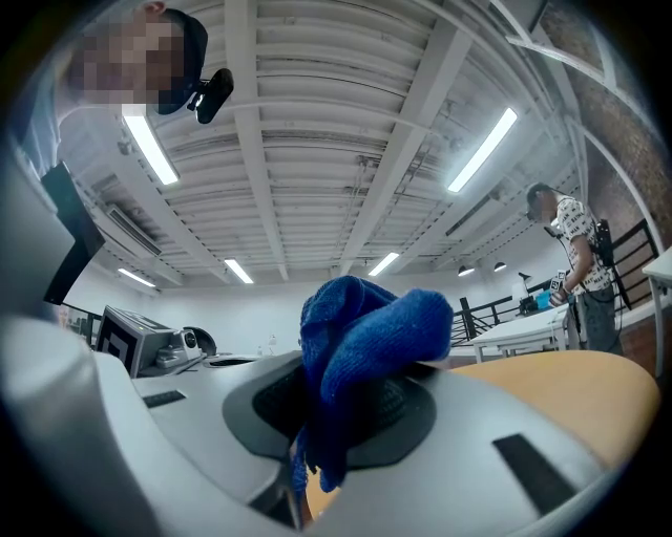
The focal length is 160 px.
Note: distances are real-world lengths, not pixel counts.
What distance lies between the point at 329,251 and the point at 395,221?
1606 millimetres

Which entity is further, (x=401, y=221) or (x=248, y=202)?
(x=401, y=221)

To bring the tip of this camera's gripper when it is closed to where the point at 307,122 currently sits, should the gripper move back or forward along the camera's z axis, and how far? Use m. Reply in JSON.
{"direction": "forward", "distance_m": 1.148}

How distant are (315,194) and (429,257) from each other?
13.070 feet

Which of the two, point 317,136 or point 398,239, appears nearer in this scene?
point 317,136

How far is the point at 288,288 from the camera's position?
4.039 metres

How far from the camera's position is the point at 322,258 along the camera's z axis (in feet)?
13.022

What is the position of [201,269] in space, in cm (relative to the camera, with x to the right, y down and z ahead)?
(-358.3, 5.4, 352.1)

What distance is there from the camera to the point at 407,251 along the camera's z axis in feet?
13.118

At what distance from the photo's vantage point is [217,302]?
355.6cm

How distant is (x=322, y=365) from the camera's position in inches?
3.02

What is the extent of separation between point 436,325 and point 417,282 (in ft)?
16.411

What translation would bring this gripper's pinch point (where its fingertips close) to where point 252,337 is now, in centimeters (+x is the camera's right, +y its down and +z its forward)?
(-198.6, 164.9, 330.9)

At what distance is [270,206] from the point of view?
2019 mm

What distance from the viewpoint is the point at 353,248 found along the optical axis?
10.453ft

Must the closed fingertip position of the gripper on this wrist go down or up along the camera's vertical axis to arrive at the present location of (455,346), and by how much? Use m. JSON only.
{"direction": "down", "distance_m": 1.714}

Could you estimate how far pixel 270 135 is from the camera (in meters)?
1.310

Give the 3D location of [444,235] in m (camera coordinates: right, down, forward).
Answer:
(2.563, -0.739, 3.250)

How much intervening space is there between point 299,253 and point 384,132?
285.1cm

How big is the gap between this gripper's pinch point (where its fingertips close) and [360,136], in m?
2.059

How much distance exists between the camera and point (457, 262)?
4279mm

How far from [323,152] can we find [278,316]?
3.547m

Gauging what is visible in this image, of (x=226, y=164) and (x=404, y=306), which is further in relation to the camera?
(x=226, y=164)

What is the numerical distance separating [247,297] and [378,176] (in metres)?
3.936

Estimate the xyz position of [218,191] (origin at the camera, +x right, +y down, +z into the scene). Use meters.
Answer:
(-1.609, -1.052, 1.795)

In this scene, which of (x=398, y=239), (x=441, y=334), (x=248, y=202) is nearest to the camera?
(x=441, y=334)

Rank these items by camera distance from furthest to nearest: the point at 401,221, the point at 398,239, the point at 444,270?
1. the point at 444,270
2. the point at 398,239
3. the point at 401,221
